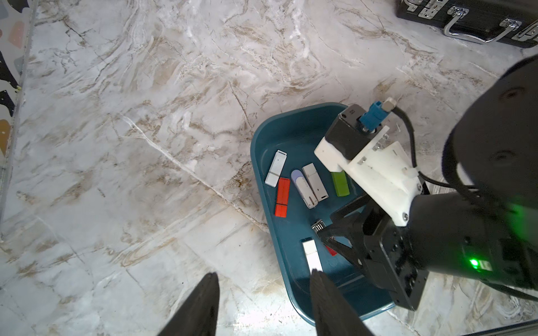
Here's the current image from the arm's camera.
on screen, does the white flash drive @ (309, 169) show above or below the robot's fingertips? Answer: The white flash drive @ (309, 169) appears above the robot's fingertips in the frame.
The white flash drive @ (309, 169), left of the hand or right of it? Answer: It's right for the white flash drive @ (309, 169).
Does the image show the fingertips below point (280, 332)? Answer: No.
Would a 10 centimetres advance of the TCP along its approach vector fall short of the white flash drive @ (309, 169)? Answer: yes
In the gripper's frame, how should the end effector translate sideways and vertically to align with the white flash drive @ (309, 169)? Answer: The gripper should go 6.7 centimetres right and 4.2 centimetres down.
